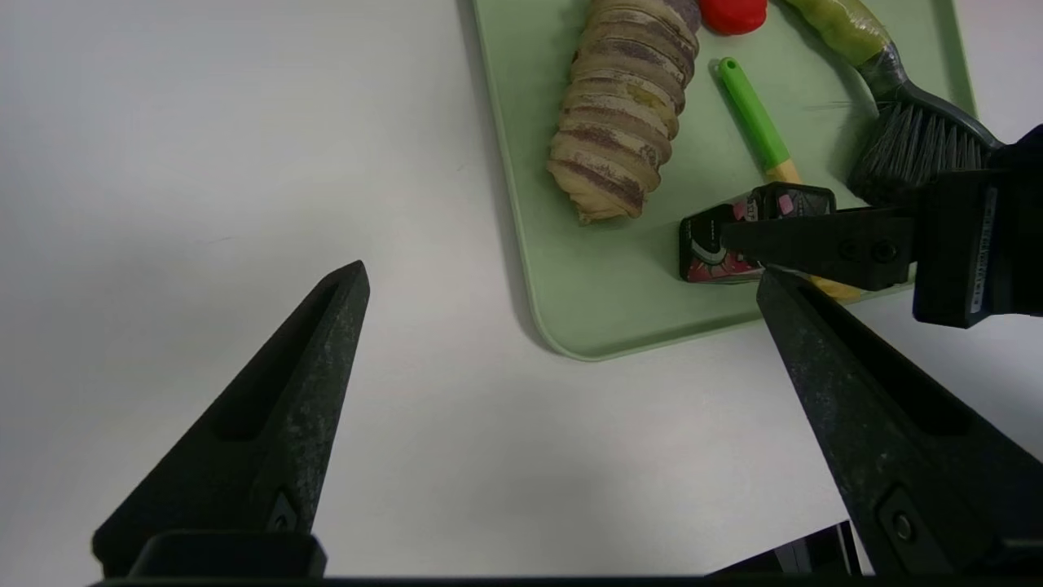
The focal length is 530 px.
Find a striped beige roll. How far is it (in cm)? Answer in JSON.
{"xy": [623, 122], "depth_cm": 27.1}
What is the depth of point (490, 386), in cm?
28.3
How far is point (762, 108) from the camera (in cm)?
33.5
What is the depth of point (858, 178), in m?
0.352
